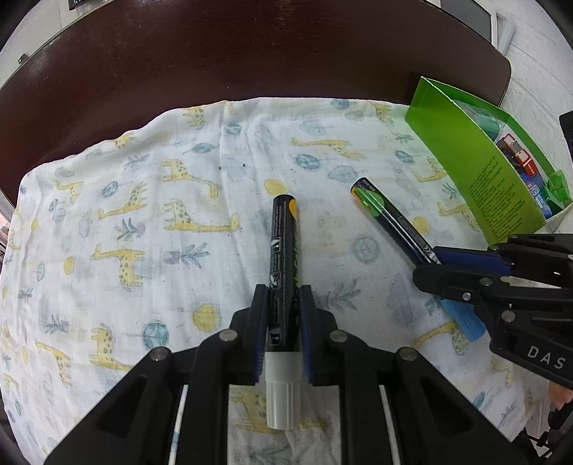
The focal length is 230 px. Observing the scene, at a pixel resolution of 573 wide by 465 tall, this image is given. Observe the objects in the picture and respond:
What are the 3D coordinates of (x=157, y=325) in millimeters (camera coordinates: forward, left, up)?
(110, 76, -54)

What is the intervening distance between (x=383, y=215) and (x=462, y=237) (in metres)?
0.091

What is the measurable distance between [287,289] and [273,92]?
0.604 feet

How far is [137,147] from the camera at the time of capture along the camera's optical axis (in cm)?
17.4

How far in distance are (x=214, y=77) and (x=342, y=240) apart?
178 millimetres

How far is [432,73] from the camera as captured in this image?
0.609 feet

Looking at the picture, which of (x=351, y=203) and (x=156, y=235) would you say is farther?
(x=351, y=203)

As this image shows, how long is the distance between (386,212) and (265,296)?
91 mm

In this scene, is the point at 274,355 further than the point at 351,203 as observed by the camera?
No

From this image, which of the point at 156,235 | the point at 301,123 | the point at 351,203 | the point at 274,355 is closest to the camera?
the point at 274,355

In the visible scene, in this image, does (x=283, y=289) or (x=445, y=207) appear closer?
(x=283, y=289)

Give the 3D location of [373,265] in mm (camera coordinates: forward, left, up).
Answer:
(137, -56, -21)

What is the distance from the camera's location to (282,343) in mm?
97

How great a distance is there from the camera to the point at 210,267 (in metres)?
0.132

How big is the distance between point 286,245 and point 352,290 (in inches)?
1.89

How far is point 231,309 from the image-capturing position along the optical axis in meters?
0.119

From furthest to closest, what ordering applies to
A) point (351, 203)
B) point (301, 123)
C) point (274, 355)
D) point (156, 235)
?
1. point (301, 123)
2. point (351, 203)
3. point (156, 235)
4. point (274, 355)

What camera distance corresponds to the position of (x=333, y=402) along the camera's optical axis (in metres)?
0.093

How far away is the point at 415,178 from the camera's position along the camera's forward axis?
18.2 centimetres

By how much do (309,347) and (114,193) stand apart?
0.200 meters

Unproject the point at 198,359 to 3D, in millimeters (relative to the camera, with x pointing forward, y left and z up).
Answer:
(62, 29, -42)

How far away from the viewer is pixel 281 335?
9.9 centimetres

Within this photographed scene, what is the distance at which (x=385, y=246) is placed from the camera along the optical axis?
0.145 metres
